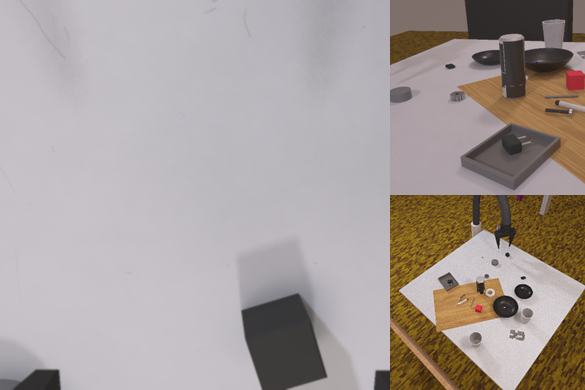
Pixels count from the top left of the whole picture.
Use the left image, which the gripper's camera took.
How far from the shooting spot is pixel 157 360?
0.196 metres

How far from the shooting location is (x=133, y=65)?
172mm

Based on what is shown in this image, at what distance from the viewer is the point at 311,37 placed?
6.59 inches

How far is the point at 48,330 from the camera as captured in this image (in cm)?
19.5

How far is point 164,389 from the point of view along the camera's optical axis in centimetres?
19.9

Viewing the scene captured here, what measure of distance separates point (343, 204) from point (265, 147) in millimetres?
39

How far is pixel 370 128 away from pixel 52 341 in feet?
0.510

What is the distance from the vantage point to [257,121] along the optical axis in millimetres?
174

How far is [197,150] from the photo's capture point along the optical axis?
177 mm

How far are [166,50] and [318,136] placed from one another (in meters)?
0.066

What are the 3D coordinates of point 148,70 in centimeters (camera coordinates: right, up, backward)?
(-1.7, 4.6, -17.2)

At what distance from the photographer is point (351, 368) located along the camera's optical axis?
0.637 feet

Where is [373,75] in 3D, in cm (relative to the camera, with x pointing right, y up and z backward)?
(6.7, 4.5, -16.9)

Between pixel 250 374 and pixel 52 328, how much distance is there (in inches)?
3.37
